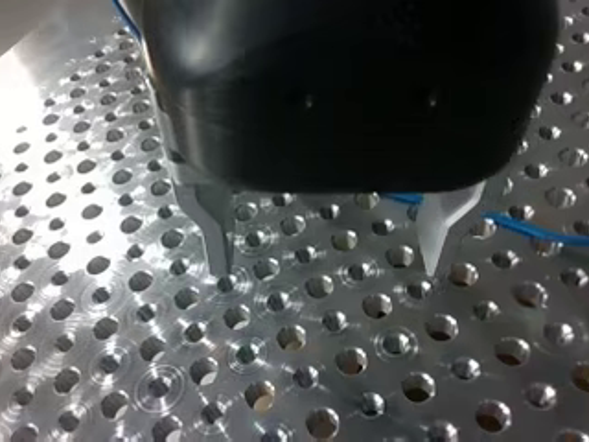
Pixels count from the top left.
From where the picture was taken, the point at [137, 354] is about 179 mm away.
From where the picture was taken, the point at [11, 54] is about 313 mm away.
From where the picture was taken, the point at [184, 238] is about 207 mm away.
From where the picture was taken, the point at [326, 218] is about 201 mm away.
From where the picture was taken, the point at [218, 337] is about 178 mm away.
From where the picture was taken, the point at [109, 236] is about 214 mm away.
The distance from the camera to the point at [37, 218] is 227 mm.
The point at [37, 218] and the point at [11, 54] sit about 136 mm from each other.
